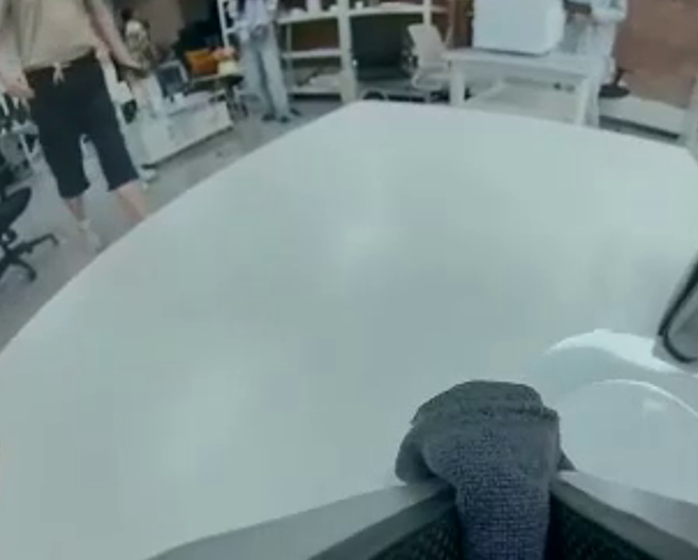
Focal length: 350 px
Which is more close to camera, point x=447, y=211 or point x=669, y=480?

point x=669, y=480

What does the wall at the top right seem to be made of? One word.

Brick

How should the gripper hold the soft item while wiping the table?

Keep a firm pinch on it and press it lightly and evenly against the surface.

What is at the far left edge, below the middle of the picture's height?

It is part of a black office chair with a wheeled base.

For this image, determine the depth of the spot near x=669, y=438. Measure in inches.

Approximately 4.5 inches.

